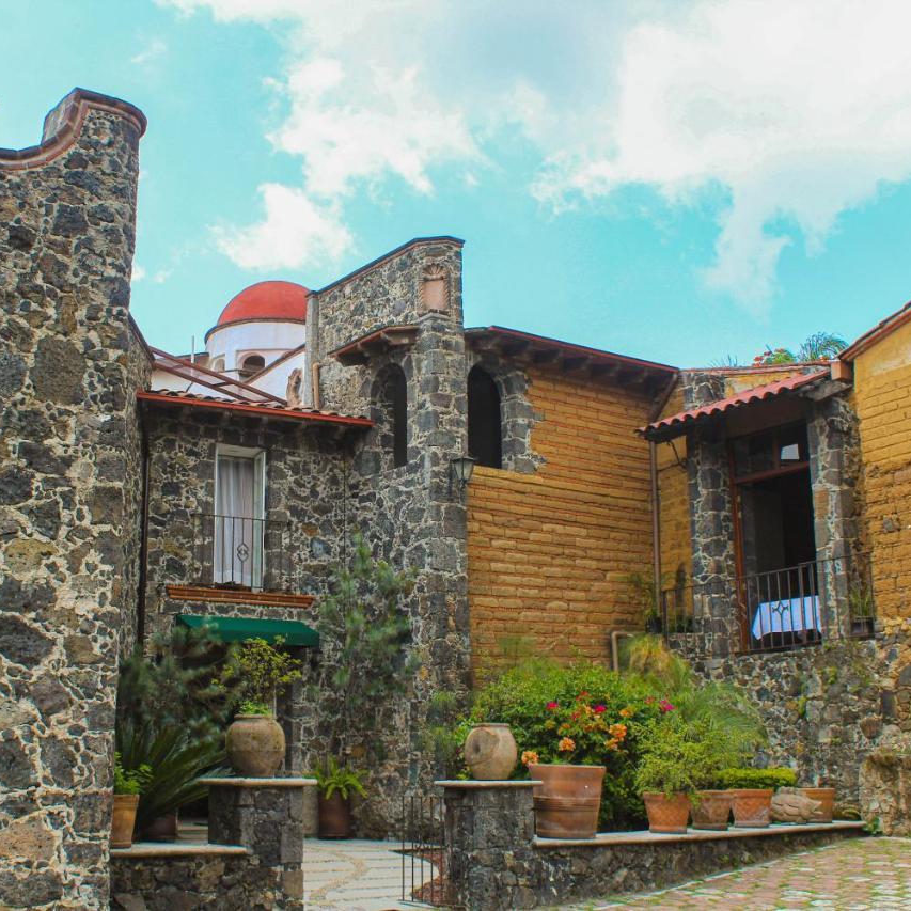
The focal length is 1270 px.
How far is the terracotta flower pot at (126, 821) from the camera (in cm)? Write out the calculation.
Edges: (126, 793), (121, 848)
Physical span ≈ 40.7 cm
Apparent span = √((126 - 121)² + (848 - 793)²) = 55 px
Depth = focal length · physical span / apparent span = 1270 · 40.7 / 55 = 939.8 cm
